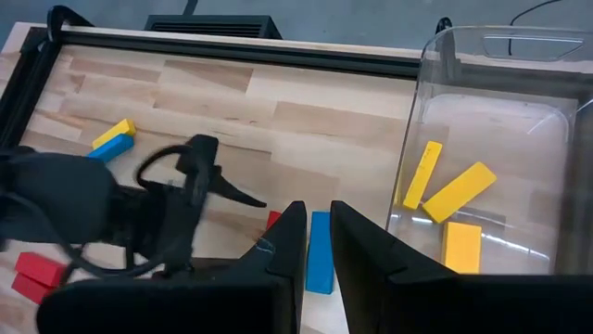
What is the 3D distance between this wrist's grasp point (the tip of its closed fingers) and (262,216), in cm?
29.1

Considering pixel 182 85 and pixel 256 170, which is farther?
pixel 182 85

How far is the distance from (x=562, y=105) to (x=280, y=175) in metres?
0.326

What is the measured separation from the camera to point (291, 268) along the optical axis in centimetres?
6.2

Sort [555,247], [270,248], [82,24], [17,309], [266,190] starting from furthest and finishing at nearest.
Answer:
[82,24], [17,309], [266,190], [555,247], [270,248]

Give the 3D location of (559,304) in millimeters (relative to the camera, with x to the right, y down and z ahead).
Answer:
(32, 17, 36)

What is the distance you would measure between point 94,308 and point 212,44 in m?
0.486

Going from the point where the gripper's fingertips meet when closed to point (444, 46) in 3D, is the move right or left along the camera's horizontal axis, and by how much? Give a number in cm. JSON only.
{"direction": "right", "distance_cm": 13.3}

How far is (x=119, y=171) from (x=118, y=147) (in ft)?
0.129

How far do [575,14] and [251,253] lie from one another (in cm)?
160.6

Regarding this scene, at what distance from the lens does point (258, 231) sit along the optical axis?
1.274 ft

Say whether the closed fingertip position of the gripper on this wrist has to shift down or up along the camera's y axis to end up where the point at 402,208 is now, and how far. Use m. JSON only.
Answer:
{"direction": "down", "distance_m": 0.031}

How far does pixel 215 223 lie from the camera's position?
41.0 centimetres

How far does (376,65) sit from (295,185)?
18.3 cm

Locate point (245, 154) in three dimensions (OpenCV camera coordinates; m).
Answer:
(-0.070, -0.014, 0.421)

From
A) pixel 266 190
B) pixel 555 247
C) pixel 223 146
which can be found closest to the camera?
pixel 555 247

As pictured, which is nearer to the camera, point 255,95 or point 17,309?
point 255,95

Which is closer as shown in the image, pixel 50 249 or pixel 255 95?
pixel 255 95

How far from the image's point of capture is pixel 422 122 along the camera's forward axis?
35.9 centimetres

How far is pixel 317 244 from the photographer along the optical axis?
34.7 cm

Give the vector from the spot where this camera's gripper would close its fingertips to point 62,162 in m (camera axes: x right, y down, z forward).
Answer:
(-0.164, -0.020, 0.087)

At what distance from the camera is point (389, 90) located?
380 millimetres

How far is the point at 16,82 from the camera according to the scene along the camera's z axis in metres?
0.592

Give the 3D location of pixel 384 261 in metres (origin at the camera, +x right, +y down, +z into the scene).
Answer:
(0.019, 0.021, 0.065)

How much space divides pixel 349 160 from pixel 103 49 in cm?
51.9

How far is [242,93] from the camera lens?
1.464ft

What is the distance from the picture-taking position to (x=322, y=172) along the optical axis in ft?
1.251
